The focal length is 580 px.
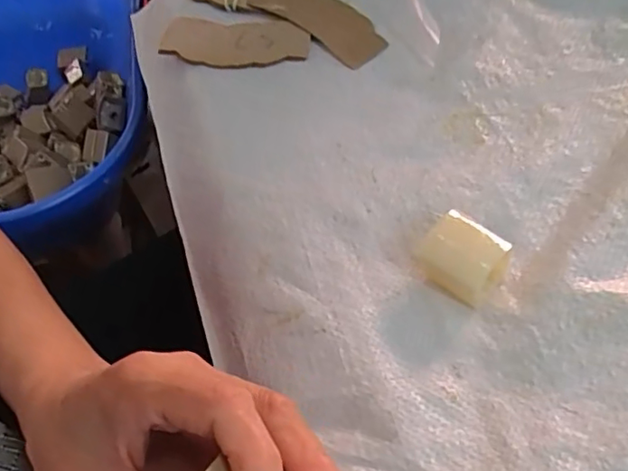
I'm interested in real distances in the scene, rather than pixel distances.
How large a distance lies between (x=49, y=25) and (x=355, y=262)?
2.524 feet

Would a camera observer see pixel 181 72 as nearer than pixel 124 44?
Yes

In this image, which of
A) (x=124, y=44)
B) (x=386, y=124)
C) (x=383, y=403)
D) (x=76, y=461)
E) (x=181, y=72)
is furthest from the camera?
(x=124, y=44)

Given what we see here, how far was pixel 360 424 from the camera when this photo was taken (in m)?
0.275

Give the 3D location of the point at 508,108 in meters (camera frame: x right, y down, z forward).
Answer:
(0.131, -0.085, 0.403)

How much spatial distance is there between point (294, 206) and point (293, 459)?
0.190 metres

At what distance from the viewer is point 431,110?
0.404m

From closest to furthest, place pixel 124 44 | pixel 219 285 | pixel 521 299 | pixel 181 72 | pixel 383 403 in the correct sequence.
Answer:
pixel 383 403 → pixel 521 299 → pixel 219 285 → pixel 181 72 → pixel 124 44

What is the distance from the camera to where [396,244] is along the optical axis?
1.113 feet

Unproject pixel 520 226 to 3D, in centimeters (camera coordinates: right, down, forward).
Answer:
(12.1, -0.5, 34.6)

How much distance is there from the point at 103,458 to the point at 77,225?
0.520 m

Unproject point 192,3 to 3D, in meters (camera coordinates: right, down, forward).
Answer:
(-0.098, -0.185, 0.474)

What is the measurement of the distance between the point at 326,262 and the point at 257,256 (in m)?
0.040

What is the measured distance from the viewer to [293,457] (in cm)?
18.4

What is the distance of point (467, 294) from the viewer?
32.0cm

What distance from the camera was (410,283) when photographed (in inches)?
12.88

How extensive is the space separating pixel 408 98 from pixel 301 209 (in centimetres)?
12.5

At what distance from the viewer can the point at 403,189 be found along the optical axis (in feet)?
1.181

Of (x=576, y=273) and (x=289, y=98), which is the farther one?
(x=289, y=98)

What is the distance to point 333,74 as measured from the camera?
429 mm

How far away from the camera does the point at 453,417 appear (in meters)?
0.279

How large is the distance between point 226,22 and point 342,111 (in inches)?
5.04
